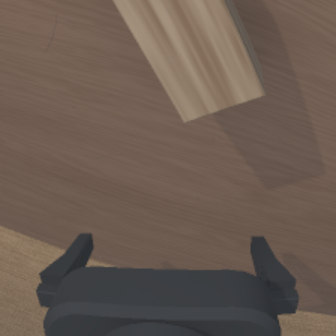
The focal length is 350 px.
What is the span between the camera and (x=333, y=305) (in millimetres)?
238

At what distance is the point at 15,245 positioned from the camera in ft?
5.256

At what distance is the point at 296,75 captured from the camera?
126 millimetres

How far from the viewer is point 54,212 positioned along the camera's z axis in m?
0.209

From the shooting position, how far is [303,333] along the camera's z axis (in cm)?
180.8

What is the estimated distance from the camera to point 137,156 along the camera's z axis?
167 mm

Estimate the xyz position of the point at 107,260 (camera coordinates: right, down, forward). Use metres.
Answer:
(-0.042, 0.064, 0.235)

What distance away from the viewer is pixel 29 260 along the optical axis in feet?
5.501

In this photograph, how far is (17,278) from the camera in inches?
73.47

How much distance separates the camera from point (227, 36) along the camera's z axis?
0.316ft
